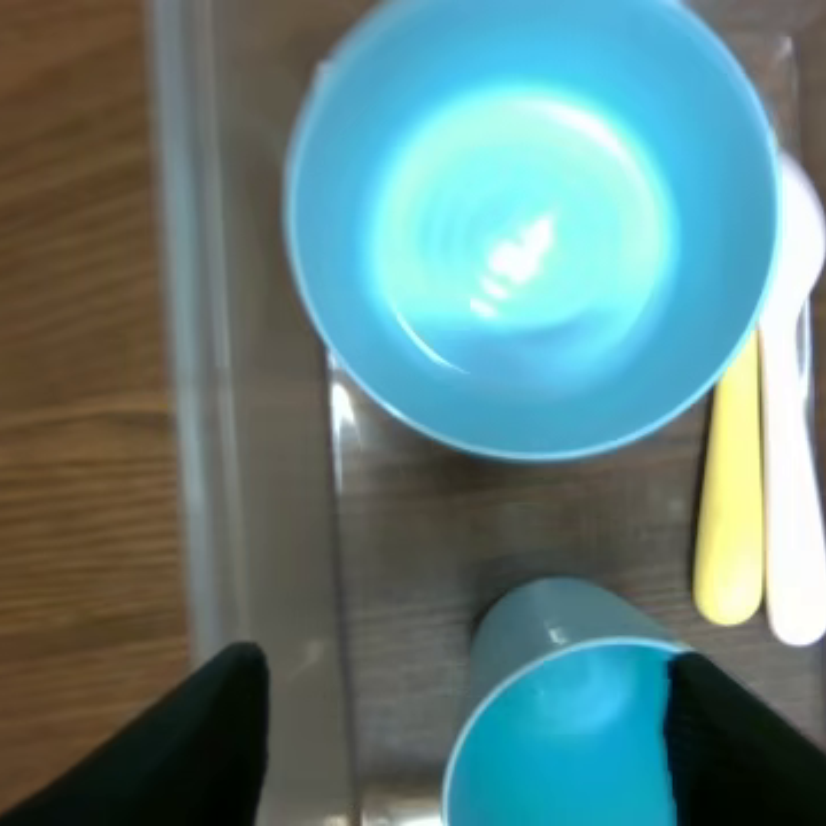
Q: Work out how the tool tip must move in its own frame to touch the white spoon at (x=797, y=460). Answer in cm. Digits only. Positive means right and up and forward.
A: 10.5, -4.6, 13.8
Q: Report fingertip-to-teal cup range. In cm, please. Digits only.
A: 15.1
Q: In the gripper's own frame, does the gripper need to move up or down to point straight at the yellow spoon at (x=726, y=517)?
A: down
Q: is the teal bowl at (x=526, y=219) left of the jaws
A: No.
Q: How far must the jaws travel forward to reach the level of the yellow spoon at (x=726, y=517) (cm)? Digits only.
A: 13.0
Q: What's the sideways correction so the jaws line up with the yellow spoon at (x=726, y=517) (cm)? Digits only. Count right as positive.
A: 8.2
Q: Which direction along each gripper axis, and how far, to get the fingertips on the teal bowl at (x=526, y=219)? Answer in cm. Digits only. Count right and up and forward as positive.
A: 1.7, 2.6, 16.0
